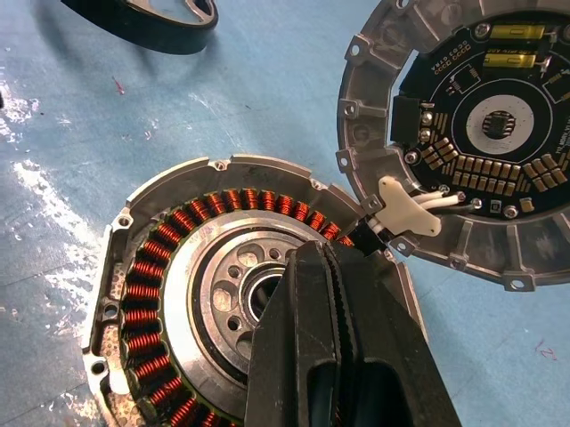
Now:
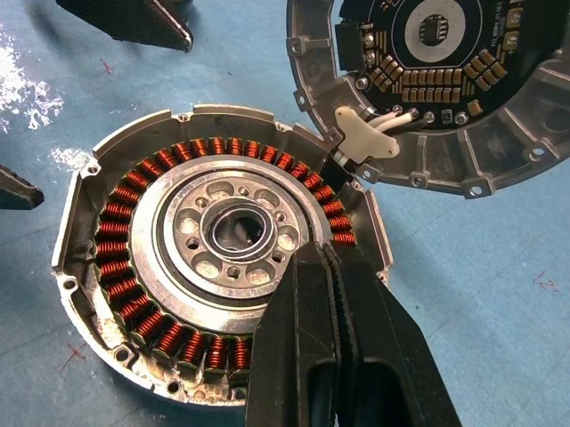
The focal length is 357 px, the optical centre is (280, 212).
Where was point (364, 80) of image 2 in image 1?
[414, 155]
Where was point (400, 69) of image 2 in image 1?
[455, 153]
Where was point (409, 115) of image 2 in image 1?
[456, 197]
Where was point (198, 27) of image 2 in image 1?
[216, 52]
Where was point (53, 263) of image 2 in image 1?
[81, 341]
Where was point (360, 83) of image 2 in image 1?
[410, 157]
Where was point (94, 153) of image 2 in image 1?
[128, 203]
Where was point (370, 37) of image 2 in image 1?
[429, 116]
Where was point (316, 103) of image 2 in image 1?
[358, 167]
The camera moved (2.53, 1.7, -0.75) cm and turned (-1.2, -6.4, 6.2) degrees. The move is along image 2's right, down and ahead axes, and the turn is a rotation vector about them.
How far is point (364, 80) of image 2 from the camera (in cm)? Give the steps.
Same point in image 1: (414, 155)
Lens distortion: small
Corrected for the turn = (414, 155) rotated by (1.2, 6.4, -6.2) degrees = (454, 127)
Parallax in x = 454 − 364 = 90 px
Pixels from centre = 454 − 280 = 174 px
Depth = (focal length × move right − pixels from centre × move ahead) / parallax = (357 × 2.53 − 174 × (-0.75)) / 90 = (903.21 − (-130.5)) / 90 = 1033.71 / 90 = 11.5 cm
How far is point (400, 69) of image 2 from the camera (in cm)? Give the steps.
Same point in image 1: (455, 153)
Lens distortion: small
Corrected for the turn = (455, 153) rotated by (1.2, 6.4, -6.2) degrees = (500, 119)
Parallax in x = 500 − 400 = 100 px
Pixels from centre = 500 − 280 = 220 px
Depth = (focal length × move right − pixels from centre × move ahead) / parallax = (357 × 2.53 − 220 × (-0.75)) / 100 = (903.21 − (-165)) / 100 = 1068.21 / 100 = 10.7 cm
